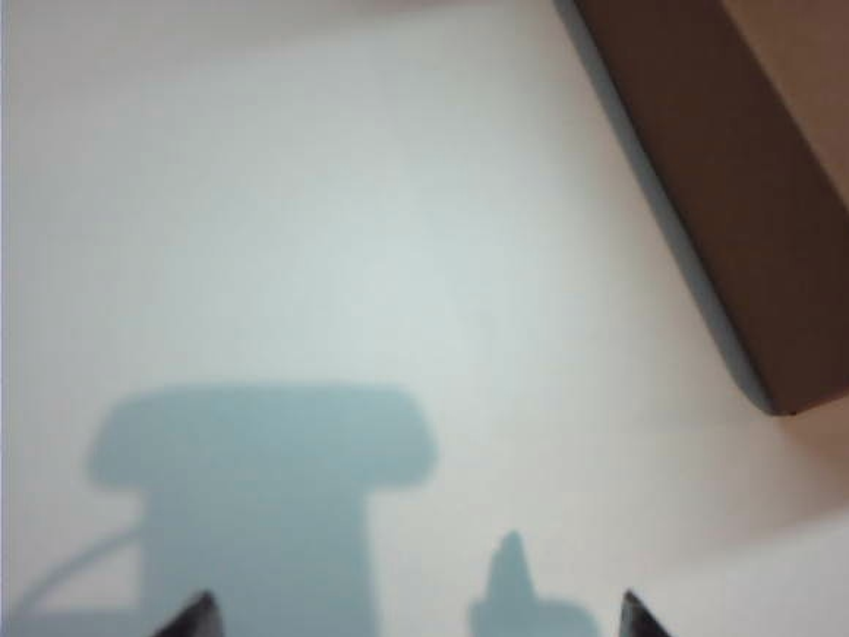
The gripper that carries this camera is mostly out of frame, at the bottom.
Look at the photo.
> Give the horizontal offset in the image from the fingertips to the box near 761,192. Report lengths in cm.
Right: 7.6 centimetres
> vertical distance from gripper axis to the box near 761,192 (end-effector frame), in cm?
Up: 3.5 centimetres
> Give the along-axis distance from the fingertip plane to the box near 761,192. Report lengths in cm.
9.4 centimetres
